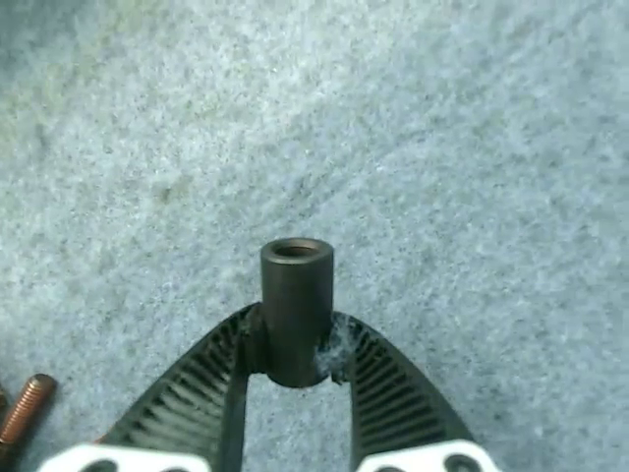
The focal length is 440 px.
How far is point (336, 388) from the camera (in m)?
0.156
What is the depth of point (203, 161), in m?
0.175
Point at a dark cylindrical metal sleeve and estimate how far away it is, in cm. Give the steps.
Position in the image: (298, 265)
Opposite edges: (296, 238), (300, 386)
Size in pixels = sqrt((300 - 296)**2 + (386 - 238)**2) = 148 px
Physical size ~ 3.8 cm
Distance = focal length * physical size / size in pixels = 440 * 3.8 / 148 = 11.3 cm
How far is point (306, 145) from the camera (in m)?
0.166
